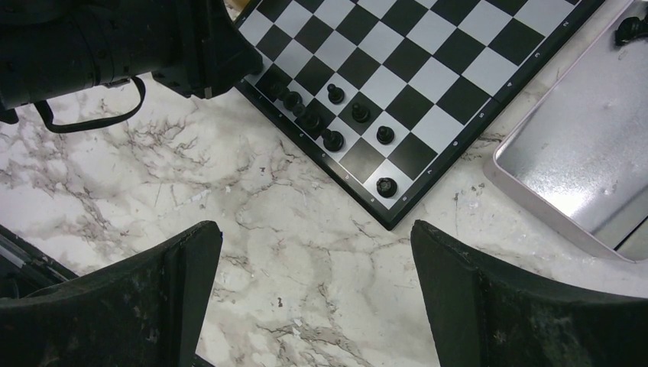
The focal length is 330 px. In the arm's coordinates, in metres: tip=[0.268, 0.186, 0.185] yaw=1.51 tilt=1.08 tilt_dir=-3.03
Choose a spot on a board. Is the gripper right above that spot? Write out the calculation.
Board: pixel (432, 60)
Where the gripper would land: (376, 236)
Offset right in the image: about 0.060 m
Offset up in the image: about 0.153 m
Image right, in the arm's axes = (cos(yaw), sin(yaw)) = (cos(1.51), sin(1.51)) = (0.061, 0.998)
Image up, in the arm's axes = (-sin(yaw), cos(yaw)) = (-0.998, 0.061)
Move = offset right * image right + offset up * image up = 0.060 * (0.061, 0.998) + 0.153 * (-0.998, 0.061) = (-0.149, 0.069) m
New position = tip + move = (0.268, 0.186) + (-0.149, 0.069) = (0.119, 0.255) m
Length of the move = sqrt((-0.149)^2 + 0.069^2) = 0.164 m
Lined up (within 0.02 m)? 0.164 >= 0.02, so no
